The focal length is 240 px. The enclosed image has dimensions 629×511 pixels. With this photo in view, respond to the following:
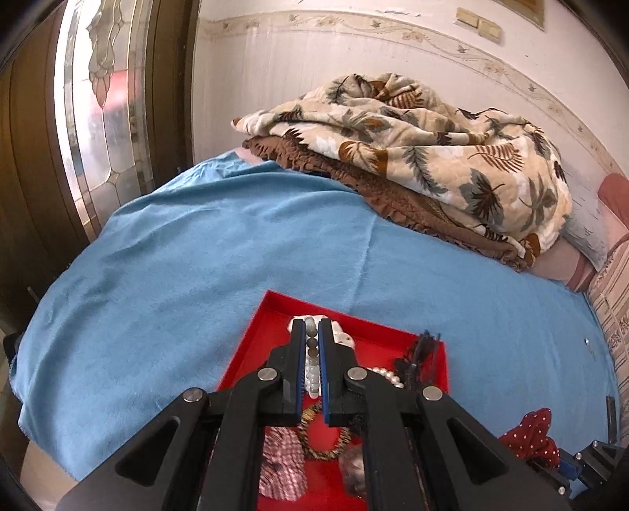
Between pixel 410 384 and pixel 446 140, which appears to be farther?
pixel 446 140

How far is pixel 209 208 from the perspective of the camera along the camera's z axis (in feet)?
1.450

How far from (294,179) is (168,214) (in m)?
0.283

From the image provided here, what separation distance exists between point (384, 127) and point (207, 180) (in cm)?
43.0

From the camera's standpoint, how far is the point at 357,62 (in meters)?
0.596

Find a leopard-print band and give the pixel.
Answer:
[324, 436]

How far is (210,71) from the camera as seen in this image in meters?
0.719

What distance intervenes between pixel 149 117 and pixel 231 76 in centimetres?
37.3

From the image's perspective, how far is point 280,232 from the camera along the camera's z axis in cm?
42.9

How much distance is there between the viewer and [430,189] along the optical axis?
462 mm

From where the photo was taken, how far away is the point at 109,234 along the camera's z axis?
0.348 m

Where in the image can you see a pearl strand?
(387,375)

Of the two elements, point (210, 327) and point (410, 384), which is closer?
point (410, 384)

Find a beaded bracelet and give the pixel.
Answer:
[312,366]

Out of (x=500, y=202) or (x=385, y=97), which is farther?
(x=385, y=97)

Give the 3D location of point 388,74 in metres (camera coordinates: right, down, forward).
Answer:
(0.236, -0.591, 0.553)

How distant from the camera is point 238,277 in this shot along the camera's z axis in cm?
32.9

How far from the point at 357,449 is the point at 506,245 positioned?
0.602 meters

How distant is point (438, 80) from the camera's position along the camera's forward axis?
1.789 ft

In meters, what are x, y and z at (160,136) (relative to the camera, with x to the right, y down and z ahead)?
(-0.591, -0.497, 0.705)
